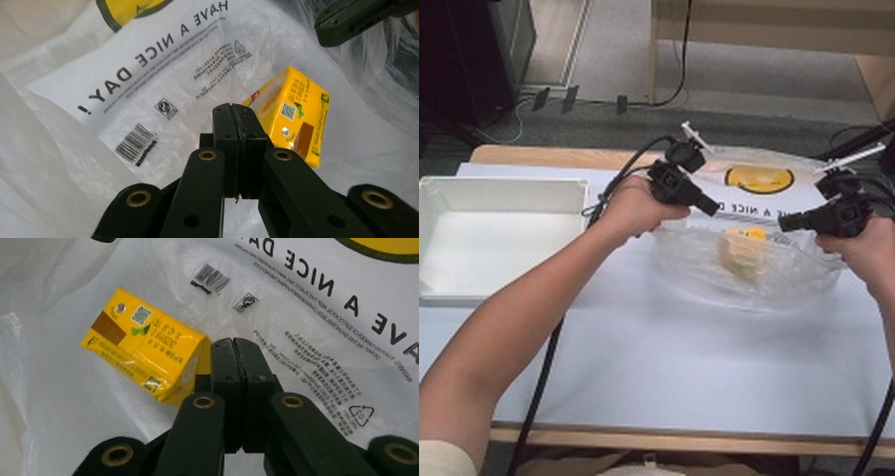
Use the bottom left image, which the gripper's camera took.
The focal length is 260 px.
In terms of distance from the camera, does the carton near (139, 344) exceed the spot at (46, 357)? no
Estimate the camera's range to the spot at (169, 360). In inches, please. ~5 inches
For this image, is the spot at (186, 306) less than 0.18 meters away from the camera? no
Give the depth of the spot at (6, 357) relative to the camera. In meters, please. ~0.31 meters
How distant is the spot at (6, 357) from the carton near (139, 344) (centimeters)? ~26 centimeters
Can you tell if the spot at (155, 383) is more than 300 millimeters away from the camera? no
